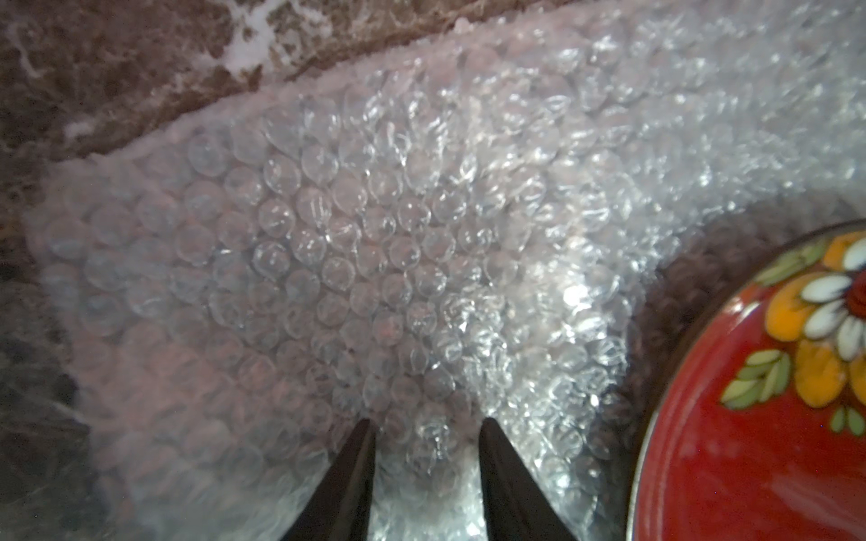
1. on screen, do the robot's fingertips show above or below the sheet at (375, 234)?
Below.
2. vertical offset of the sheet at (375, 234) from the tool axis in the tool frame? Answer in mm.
Up by 52 mm.
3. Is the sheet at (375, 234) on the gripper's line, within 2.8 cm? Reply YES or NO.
NO
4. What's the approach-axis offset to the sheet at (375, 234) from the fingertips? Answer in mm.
Approximately 27 mm.
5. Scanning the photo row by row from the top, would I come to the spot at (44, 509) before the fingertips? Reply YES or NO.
NO.
